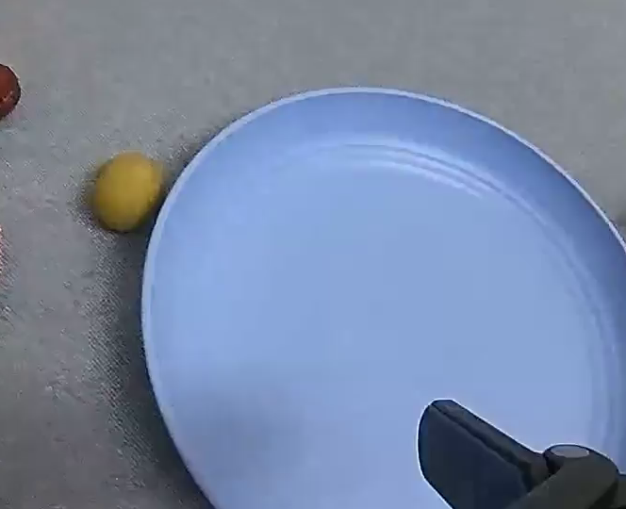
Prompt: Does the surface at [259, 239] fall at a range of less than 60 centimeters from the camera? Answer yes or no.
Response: yes

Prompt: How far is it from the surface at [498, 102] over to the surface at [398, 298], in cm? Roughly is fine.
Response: 14

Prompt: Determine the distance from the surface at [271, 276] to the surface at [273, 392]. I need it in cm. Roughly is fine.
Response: 4

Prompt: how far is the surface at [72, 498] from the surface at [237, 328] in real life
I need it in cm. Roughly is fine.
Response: 8

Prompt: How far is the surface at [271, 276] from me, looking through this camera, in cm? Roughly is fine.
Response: 24

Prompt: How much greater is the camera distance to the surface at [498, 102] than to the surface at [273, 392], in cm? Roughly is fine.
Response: 11

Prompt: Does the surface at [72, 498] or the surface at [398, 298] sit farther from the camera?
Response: surface at [398, 298]

